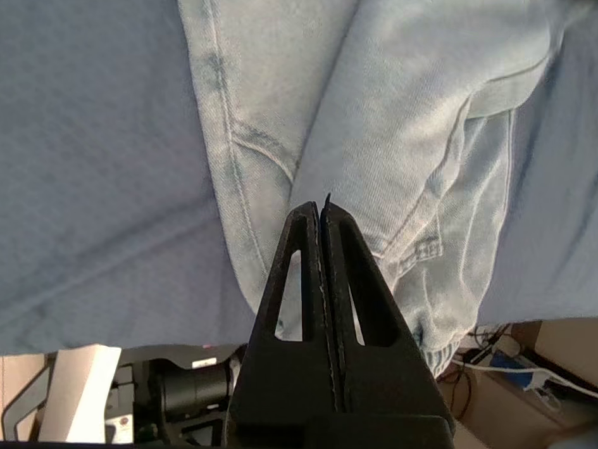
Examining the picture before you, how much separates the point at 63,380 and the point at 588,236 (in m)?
0.726

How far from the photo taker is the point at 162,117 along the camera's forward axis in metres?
0.227

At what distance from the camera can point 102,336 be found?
0.277 metres

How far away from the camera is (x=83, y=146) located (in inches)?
8.31

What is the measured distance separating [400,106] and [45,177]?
197 mm

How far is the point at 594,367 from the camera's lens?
1.255m

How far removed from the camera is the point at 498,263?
42.3 cm

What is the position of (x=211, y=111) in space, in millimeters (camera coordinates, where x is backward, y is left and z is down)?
(-237, 50, -65)

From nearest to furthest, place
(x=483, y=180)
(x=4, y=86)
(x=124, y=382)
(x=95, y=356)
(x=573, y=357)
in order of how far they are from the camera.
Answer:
(x=4, y=86) → (x=483, y=180) → (x=95, y=356) → (x=124, y=382) → (x=573, y=357)

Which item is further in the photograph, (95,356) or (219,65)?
(95,356)

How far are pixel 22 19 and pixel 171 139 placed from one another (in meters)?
0.086

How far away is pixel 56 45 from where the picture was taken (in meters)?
0.193

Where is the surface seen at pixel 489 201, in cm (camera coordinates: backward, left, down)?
(-29.7, -13.5, -1.6)

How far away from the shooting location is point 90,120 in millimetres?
210

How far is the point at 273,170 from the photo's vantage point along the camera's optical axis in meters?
0.267

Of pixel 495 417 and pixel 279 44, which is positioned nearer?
pixel 279 44

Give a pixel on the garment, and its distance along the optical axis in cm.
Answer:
(383, 123), 24.1 cm

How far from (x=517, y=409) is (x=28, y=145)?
5.206ft
